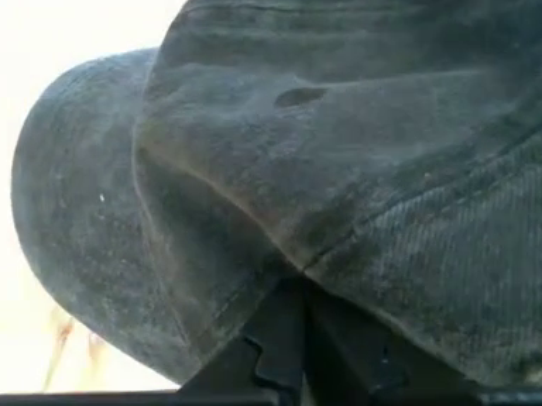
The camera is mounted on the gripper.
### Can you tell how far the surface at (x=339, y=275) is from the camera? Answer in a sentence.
The surface at (x=339, y=275) sits 0.08 meters from the camera.

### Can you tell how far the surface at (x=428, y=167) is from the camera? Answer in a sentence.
The surface at (x=428, y=167) sits 0.09 meters from the camera.

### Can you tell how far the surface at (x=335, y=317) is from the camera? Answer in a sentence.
The surface at (x=335, y=317) sits 0.08 meters from the camera.

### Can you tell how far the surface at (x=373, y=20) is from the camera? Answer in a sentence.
The surface at (x=373, y=20) sits 0.11 meters from the camera.

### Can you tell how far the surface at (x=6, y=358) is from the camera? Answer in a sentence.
The surface at (x=6, y=358) sits 0.18 meters from the camera.

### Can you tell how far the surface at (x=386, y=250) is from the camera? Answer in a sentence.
The surface at (x=386, y=250) sits 0.08 meters from the camera.

